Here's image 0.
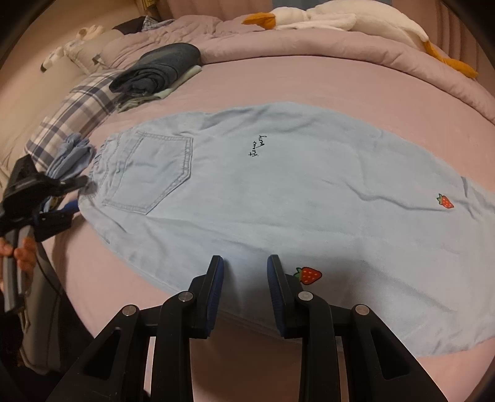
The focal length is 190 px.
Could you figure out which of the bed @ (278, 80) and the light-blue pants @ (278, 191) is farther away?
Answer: bed
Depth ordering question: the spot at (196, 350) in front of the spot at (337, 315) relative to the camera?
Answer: no
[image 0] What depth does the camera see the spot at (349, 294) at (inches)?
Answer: 4.1
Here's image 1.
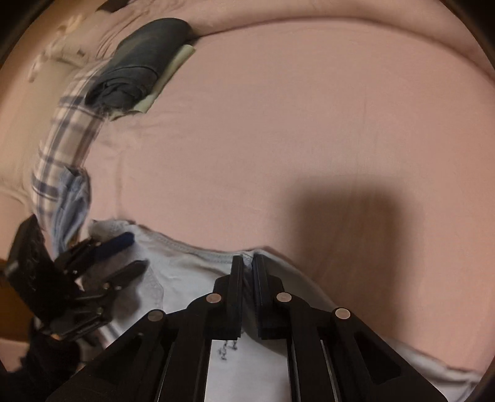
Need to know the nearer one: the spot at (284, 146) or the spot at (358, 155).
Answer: spot at (358, 155)
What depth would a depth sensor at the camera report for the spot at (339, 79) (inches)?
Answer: 5.9
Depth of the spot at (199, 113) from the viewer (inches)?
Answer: 8.8
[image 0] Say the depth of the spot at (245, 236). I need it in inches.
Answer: 5.5
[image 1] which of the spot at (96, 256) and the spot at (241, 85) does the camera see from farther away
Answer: spot at (241, 85)
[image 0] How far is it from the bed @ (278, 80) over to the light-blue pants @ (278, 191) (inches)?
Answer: 11.0
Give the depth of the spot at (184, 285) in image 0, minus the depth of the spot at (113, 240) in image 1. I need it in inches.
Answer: -2.0
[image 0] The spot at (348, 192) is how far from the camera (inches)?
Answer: 5.5
